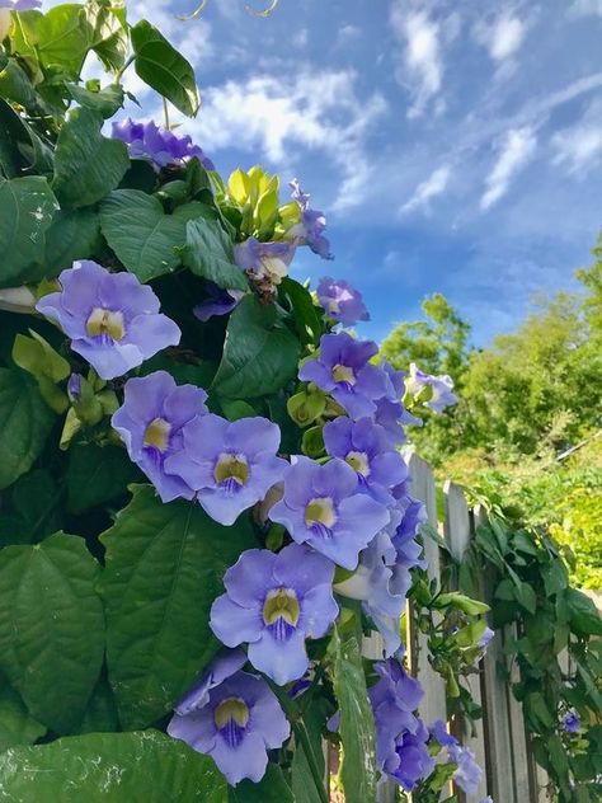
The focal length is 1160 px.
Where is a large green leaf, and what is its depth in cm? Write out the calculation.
Pixel: (161, 600)
Endpoints: (139, 724), (179, 501)
Apparent size = √((179 − 139)² + (724 − 501)²) = 227 px
Physical size ≈ 13.2 cm
Depth = focal length × physical size ÷ apparent size = 1160 × 13.2 ÷ 227 = 67.5 cm
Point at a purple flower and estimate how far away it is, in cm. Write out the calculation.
Pixel: (108, 318)
Endpoints: (59, 280), (160, 350)
Apparent size = √((160 − 59)² + (350 − 280)²) = 123 px
Physical size ≈ 7.4 cm
Depth = focal length × physical size ÷ apparent size = 1160 × 7.4 ÷ 123 = 69.8 cm
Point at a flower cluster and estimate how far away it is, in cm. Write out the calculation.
Pixel: (269, 482)
Endpoints: (127, 121), (407, 787)
Apparent size = √((407 − 127)² + (787 − 121)²) = 722 px
Physical size ≈ 43.7 cm
Depth = focal length × physical size ÷ apparent size = 1160 × 43.7 ÷ 722 = 70.2 cm
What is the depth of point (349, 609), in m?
0.754
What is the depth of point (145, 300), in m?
0.704
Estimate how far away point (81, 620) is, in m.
0.662
